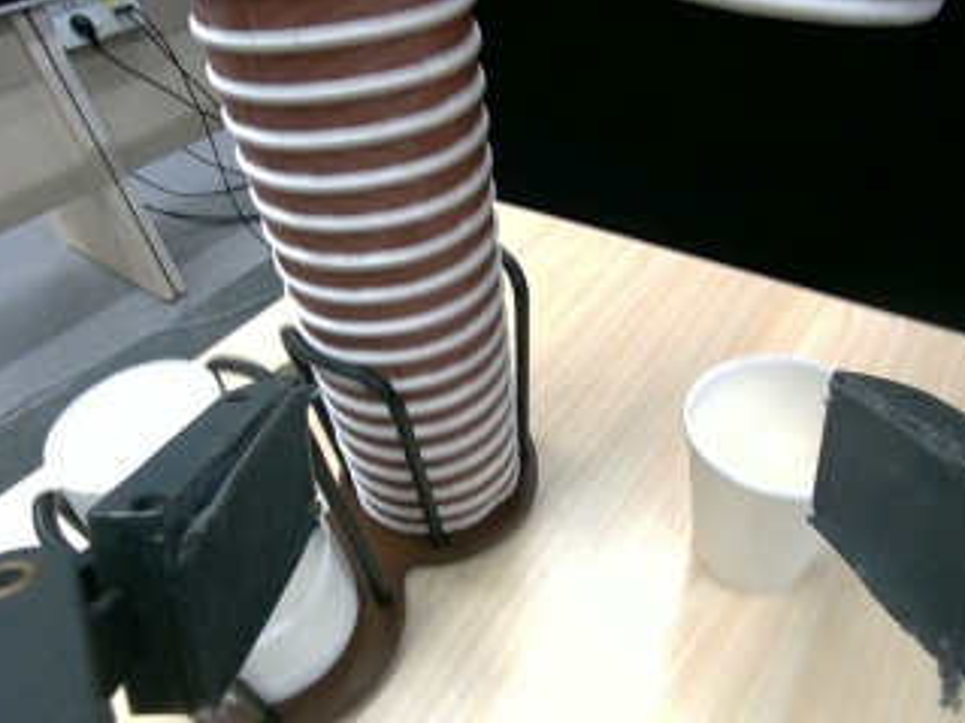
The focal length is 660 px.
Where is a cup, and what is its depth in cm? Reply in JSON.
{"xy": [757, 397], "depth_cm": 28.2}
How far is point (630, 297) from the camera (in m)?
0.462
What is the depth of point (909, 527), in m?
0.079
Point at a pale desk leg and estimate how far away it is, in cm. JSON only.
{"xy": [101, 222], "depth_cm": 152.2}
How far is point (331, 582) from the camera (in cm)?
26.5
